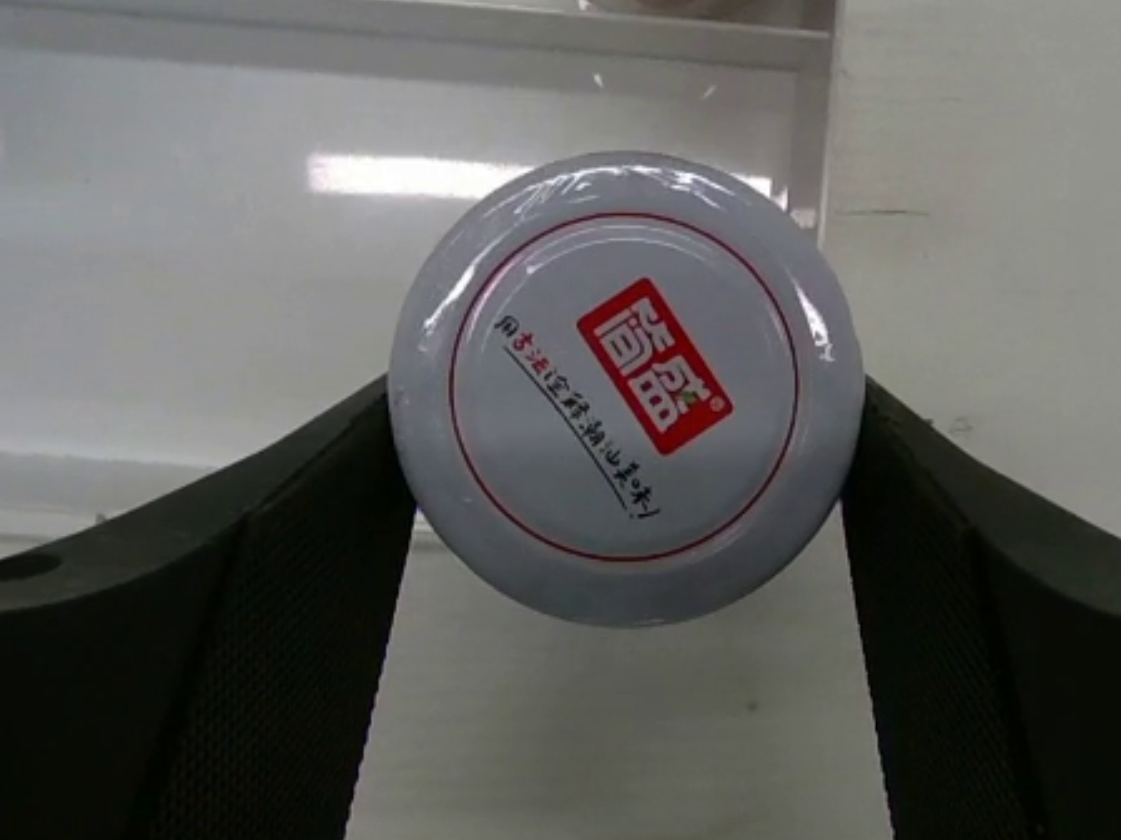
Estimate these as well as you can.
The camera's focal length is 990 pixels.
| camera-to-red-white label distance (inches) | 5 |
